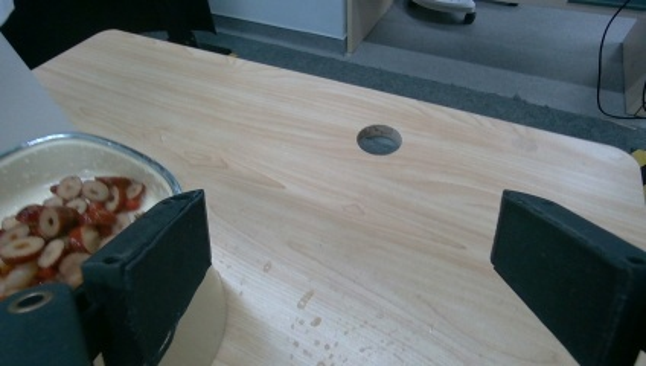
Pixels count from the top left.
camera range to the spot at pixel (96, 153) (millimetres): 204
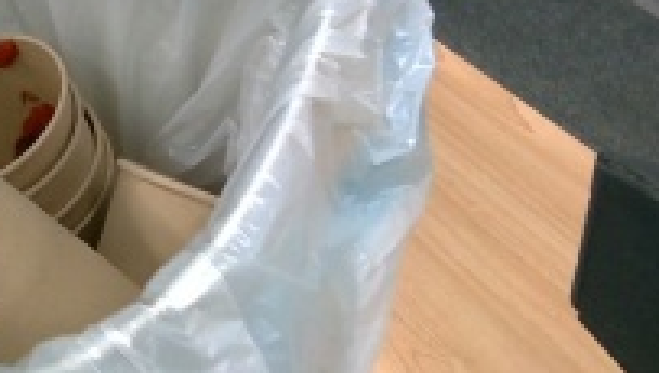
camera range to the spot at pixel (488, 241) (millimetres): 433
